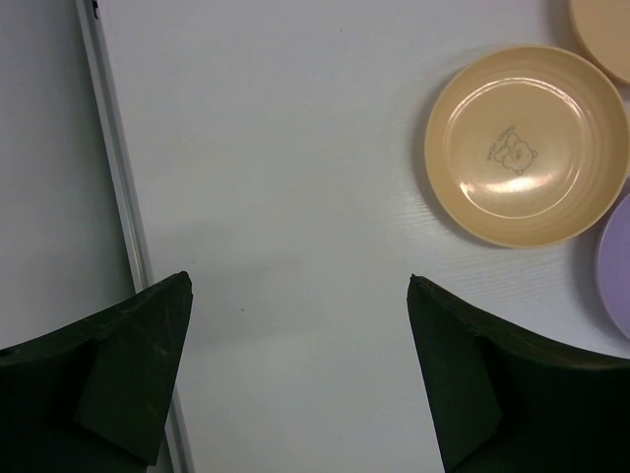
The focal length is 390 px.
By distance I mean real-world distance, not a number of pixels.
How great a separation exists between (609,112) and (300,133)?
307mm

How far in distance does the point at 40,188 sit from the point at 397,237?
0.377m

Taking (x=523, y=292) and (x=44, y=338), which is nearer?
(x=44, y=338)

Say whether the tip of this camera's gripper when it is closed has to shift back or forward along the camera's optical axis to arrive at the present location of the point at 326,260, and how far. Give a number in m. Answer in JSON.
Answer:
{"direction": "forward", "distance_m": 0.264}

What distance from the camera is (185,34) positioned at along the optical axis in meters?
0.413

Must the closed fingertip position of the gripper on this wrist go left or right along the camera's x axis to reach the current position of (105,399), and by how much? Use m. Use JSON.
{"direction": "left", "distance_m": 0.042}

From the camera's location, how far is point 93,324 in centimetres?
9.4

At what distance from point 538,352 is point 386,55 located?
391mm

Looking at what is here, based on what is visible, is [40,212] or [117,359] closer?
[117,359]

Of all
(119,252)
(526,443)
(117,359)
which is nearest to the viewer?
(526,443)

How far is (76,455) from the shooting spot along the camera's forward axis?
7.7 cm

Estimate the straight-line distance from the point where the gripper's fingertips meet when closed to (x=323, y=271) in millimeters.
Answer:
266

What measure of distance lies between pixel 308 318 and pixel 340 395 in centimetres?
9.1

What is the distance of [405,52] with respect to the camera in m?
0.400

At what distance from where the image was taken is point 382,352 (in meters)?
0.414

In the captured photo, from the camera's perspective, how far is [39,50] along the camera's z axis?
429mm

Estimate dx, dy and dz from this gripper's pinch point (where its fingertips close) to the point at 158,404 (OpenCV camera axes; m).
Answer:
(-0.042, 0.032, -0.033)

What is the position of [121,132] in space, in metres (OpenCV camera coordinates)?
(-0.218, -0.115, 0.424)

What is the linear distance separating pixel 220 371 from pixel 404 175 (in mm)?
291

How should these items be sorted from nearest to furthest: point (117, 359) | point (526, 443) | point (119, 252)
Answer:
1. point (526, 443)
2. point (117, 359)
3. point (119, 252)

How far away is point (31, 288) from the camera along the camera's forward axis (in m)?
0.368

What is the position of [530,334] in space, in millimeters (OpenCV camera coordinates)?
(48, 22, 87)

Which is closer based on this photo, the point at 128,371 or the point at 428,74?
the point at 128,371

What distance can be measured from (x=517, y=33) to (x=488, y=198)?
172 millimetres

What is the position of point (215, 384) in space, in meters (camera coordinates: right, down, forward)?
(-0.115, 0.164, 0.427)

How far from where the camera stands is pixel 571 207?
386mm

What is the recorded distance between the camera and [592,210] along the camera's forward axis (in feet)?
1.239
